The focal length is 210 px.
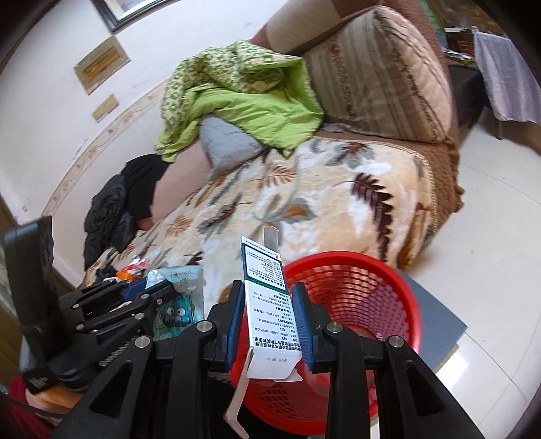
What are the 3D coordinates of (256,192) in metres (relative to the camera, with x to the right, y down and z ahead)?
(-0.024, -0.102, 0.517)

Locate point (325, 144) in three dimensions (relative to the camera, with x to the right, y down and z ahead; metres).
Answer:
(0.166, -0.251, 0.534)

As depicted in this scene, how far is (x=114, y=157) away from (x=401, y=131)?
4.289 feet

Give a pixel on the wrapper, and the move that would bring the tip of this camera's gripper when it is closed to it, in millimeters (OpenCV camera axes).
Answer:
[181, 304], offset (-76, 26, 37)

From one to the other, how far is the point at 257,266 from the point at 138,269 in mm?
510

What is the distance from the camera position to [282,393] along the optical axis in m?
0.195

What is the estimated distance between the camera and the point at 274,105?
0.661 metres

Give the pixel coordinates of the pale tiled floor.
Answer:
(490, 236)

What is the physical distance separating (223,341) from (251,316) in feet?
0.078

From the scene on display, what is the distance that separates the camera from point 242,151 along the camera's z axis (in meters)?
0.704

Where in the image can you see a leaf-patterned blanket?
(287, 203)

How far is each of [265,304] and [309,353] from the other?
0.128 feet

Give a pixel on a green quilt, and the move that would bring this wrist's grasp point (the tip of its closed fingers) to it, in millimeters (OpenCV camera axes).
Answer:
(237, 98), offset (-112, -549, 534)

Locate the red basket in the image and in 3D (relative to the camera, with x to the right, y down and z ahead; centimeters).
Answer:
(365, 304), at (13.3, 9.5, 24.4)

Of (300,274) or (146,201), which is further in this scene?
(146,201)

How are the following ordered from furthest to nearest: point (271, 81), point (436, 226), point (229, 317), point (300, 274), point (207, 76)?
point (207, 76), point (271, 81), point (436, 226), point (300, 274), point (229, 317)

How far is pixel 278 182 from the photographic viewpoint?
18.71 inches

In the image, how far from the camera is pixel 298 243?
0.311 m

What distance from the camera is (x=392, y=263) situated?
1.107 feet

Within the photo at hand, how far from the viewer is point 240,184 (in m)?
0.611

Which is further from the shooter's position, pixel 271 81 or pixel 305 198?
pixel 271 81

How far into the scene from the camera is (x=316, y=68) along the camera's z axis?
0.504 metres
